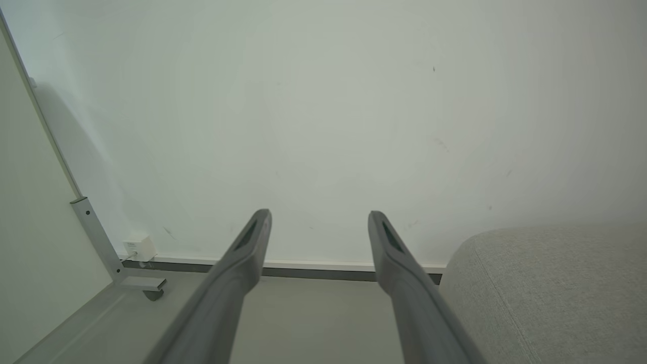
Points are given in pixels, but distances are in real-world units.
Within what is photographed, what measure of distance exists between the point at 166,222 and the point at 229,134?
0.444m

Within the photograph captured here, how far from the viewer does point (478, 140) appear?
564 millimetres

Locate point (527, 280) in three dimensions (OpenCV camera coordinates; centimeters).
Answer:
(25.8, 10.0, 30.2)

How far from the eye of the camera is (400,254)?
8.5 cm

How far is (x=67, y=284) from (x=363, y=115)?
958 mm

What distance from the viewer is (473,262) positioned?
381 mm

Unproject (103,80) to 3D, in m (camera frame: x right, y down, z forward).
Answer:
(-0.633, -0.349, 0.697)

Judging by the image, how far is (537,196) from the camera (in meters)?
0.589

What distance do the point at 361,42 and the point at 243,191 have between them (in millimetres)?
506

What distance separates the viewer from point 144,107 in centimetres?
70.7

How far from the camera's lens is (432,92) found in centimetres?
54.4

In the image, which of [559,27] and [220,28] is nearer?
[559,27]

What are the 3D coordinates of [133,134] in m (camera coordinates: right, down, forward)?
(-0.581, -0.205, 0.752)

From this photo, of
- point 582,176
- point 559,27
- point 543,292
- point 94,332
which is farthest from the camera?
point 94,332

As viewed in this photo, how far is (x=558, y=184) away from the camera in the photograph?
56.7cm

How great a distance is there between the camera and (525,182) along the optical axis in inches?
22.85

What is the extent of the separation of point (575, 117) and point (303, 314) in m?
0.813

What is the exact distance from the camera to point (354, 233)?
74.4 centimetres

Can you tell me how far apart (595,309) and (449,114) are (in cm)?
44.2

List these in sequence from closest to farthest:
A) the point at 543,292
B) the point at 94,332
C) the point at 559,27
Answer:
1. the point at 543,292
2. the point at 559,27
3. the point at 94,332

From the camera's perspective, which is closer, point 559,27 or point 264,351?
point 559,27

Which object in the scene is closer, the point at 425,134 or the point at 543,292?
the point at 543,292

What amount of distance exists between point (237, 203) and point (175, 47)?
0.443 m
